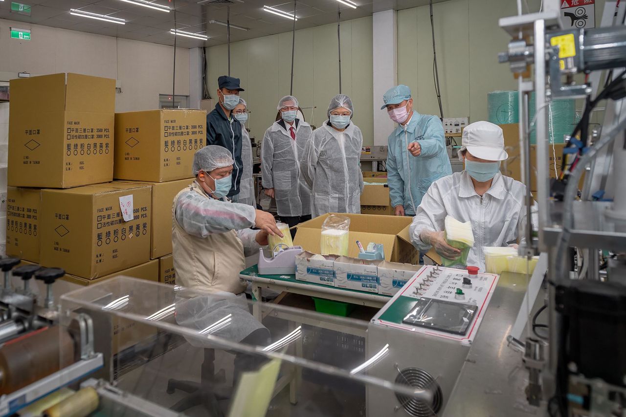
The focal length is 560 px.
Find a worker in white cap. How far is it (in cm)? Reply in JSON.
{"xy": [473, 199], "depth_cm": 258.1}
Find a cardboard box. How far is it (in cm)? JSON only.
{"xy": [365, 234], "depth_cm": 257.7}
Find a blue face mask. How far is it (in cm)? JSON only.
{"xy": [482, 169], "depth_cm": 247.8}
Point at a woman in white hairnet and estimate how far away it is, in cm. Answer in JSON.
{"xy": [214, 227], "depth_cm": 231.6}
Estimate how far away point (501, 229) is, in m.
2.541
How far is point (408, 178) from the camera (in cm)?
379.6
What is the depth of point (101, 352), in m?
1.502
